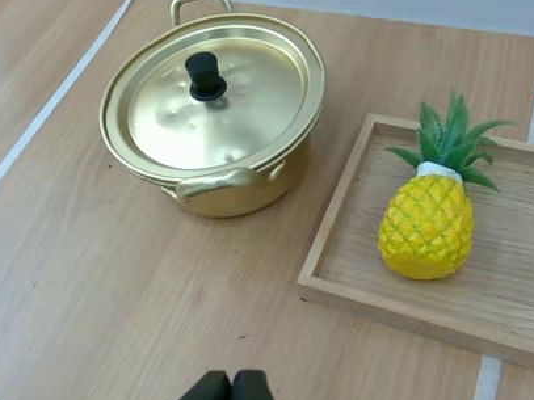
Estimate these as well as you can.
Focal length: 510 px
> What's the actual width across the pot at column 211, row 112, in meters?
Close to 0.167m.
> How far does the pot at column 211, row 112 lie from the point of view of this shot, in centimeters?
Maybe 36.1cm.
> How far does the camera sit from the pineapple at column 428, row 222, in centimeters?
Roughly 30.4cm.
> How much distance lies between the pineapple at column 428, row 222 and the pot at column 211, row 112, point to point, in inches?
It's about 6.7in.
